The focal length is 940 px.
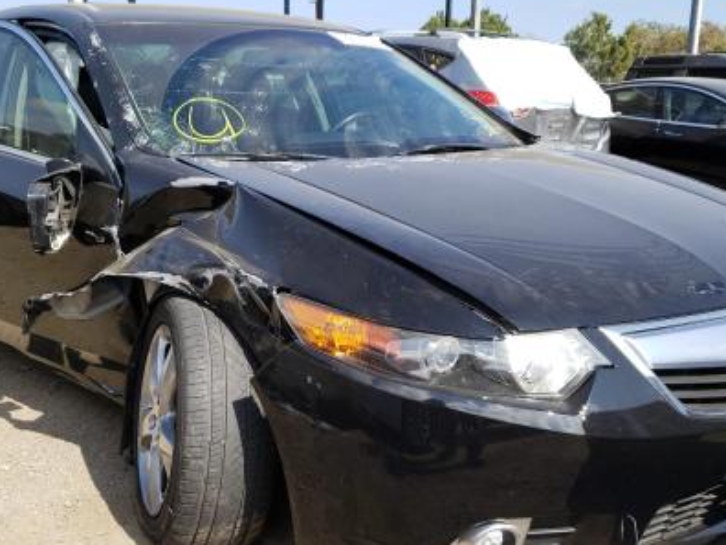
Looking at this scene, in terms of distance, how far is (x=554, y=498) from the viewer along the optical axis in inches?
77.3

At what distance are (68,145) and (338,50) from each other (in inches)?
44.2

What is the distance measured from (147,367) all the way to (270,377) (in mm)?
633

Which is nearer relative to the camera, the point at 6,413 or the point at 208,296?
the point at 208,296

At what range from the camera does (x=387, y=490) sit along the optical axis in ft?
6.52

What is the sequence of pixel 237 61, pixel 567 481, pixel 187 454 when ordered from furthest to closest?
pixel 237 61
pixel 187 454
pixel 567 481

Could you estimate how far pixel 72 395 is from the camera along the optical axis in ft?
12.4

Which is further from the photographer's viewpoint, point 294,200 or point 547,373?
point 294,200

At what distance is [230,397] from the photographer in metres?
2.33

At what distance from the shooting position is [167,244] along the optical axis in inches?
102

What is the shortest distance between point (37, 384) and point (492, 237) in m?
2.45

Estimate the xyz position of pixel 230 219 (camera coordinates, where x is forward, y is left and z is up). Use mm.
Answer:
(2488, 351, 139)

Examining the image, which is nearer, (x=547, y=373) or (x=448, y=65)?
(x=547, y=373)

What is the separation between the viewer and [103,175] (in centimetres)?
292

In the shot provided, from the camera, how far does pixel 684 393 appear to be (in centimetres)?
203

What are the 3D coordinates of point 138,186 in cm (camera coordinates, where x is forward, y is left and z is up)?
(281, 67, 26)

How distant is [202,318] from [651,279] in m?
1.11

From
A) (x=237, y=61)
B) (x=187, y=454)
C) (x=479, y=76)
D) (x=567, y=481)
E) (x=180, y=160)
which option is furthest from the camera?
(x=479, y=76)

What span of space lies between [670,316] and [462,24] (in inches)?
1121

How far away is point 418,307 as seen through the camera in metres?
2.01

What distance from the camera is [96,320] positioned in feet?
9.78

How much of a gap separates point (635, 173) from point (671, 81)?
22.4 feet

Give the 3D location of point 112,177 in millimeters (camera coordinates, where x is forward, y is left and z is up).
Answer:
(2893, 769, 292)
